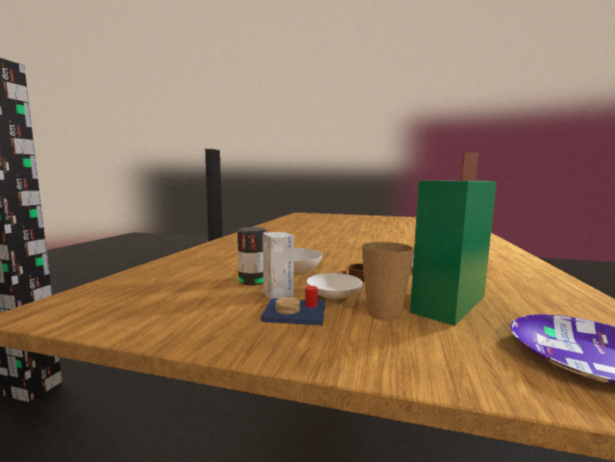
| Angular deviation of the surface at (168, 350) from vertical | 90 deg |
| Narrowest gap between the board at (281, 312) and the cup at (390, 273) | 3.0 in |
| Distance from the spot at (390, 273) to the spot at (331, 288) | 7.7 in |
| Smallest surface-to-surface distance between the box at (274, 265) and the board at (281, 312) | 0.3 in |
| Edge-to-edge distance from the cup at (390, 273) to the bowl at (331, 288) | 1.3 in |
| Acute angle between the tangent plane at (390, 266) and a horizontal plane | 84 deg |
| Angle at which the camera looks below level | 9 deg |
